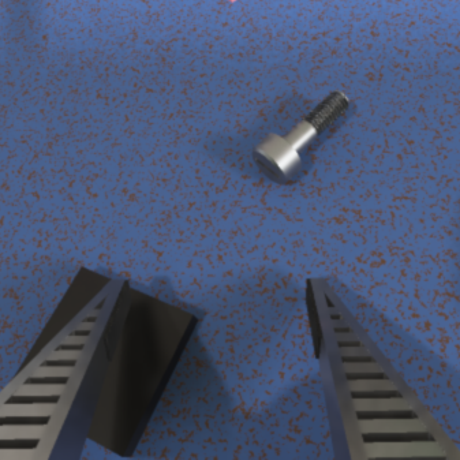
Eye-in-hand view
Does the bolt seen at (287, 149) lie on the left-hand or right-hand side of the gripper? right
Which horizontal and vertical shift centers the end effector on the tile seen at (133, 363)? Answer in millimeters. left by 29 mm, down by 19 mm
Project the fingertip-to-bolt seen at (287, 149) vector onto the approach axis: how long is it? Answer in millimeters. 36 mm
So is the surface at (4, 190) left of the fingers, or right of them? left
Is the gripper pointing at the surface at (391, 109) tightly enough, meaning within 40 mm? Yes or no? no
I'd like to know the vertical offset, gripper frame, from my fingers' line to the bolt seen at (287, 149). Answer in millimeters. up by 38 mm
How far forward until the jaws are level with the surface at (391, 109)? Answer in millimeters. 66 mm
